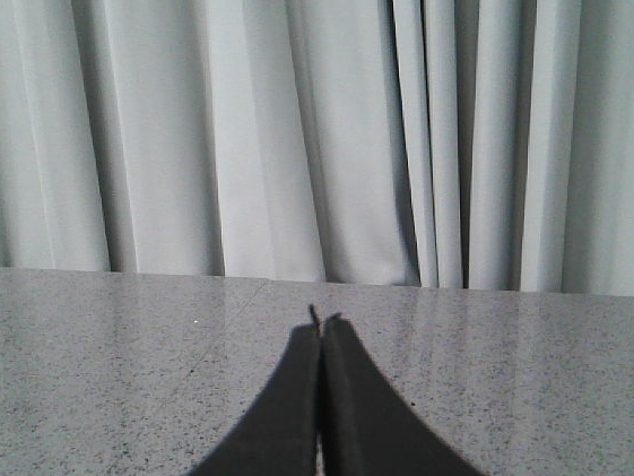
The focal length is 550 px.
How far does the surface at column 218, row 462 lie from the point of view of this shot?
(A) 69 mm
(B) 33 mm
A

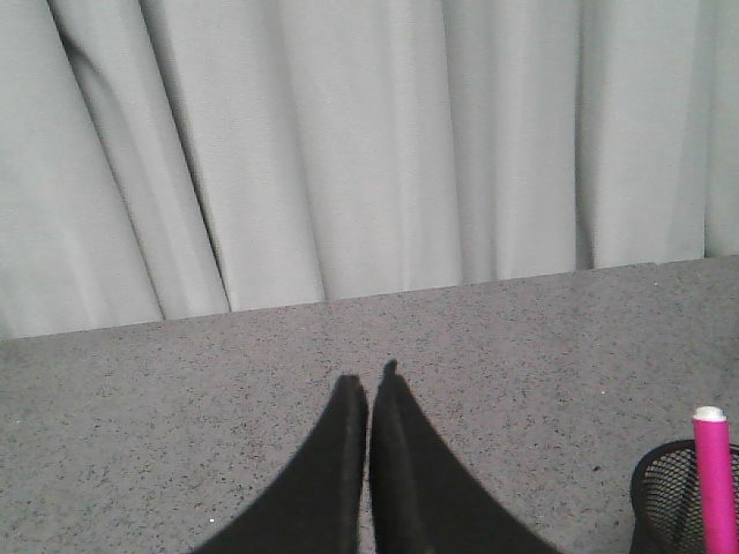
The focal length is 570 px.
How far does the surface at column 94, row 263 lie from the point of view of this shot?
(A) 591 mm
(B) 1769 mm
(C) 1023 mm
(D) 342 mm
A

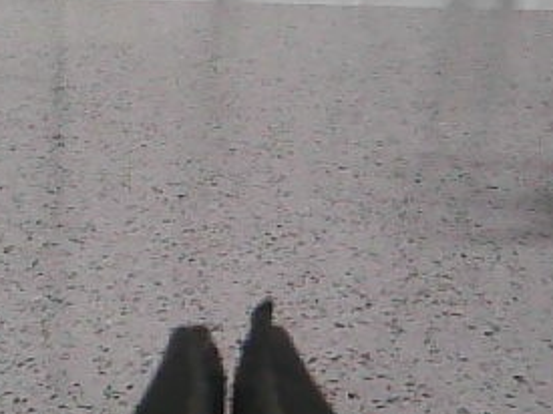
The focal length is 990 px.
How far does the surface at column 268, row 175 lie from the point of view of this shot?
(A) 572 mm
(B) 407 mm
B

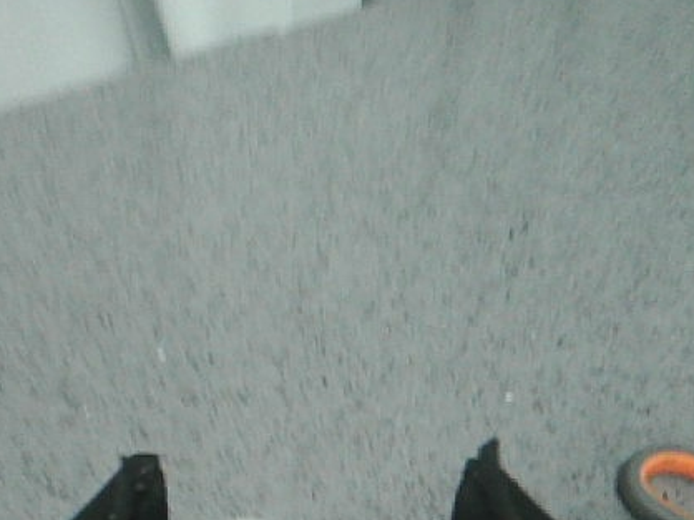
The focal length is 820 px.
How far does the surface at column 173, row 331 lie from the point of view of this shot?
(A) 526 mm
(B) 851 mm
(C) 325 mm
C

